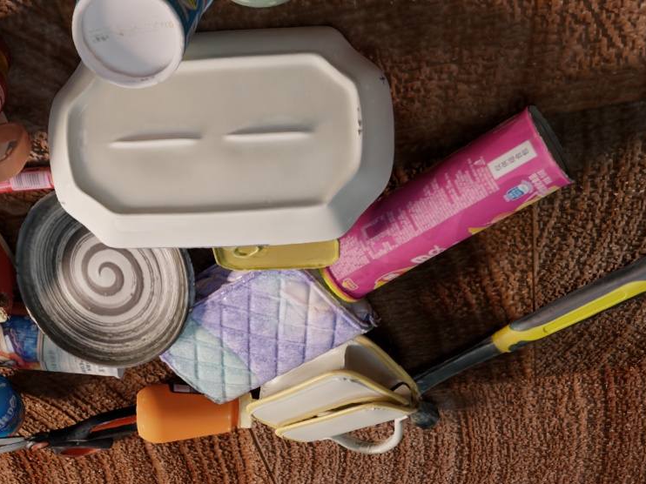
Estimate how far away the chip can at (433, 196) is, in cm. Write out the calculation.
Edge pixels: (320, 273), (558, 141)
True size across the view ≈ 22.7 cm
Size in the image = √((558 − 320)² + (273 − 141)²) = 272 px
Focal length ≈ 800 px
Depth = focal length × true size / size in the image = 800 × 22.7 / 272 = 66.8 cm
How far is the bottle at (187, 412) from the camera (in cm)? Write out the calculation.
Edge pixels: (135, 422), (252, 422)
True size across the view ≈ 13.1 cm
Size in the image = 252 − 135 = 117 px
Depth = focal length × true size / size in the image = 800 × 13.1 / 117 = 89.6 cm
